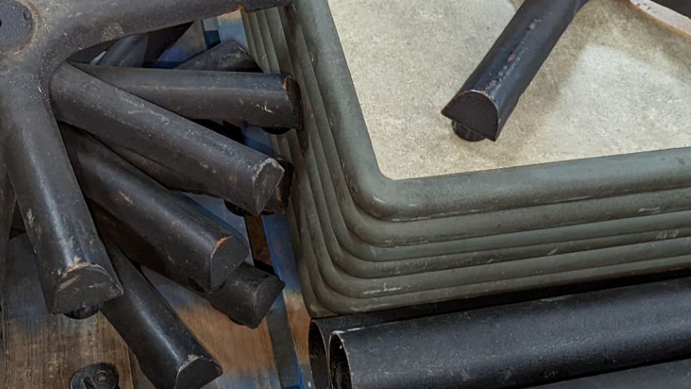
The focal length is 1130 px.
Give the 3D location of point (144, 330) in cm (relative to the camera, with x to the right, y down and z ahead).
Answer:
(-23, 15, 132)

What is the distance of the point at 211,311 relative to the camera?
4.84ft

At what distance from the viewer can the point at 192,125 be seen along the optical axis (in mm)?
1286

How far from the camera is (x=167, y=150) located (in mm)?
1273

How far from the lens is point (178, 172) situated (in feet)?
4.27

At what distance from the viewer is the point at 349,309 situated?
56.5 inches

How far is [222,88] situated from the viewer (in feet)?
4.52

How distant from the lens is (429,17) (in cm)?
144

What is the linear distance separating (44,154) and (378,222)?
14.5 inches

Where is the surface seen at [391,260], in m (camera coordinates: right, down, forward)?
(0.05, 0.08, 1.33)

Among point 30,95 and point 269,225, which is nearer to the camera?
point 30,95

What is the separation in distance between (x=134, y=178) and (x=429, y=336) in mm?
387

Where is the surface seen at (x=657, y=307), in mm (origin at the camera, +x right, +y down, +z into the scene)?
(384, 138, 1387)

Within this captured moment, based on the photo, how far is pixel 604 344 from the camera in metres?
1.36

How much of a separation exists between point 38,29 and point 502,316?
2.09ft

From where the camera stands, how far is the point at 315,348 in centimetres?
145

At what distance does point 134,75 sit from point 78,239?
0.94 ft

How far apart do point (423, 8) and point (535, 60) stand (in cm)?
19

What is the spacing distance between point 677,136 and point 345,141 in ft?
1.37

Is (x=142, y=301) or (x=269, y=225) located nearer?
(x=142, y=301)
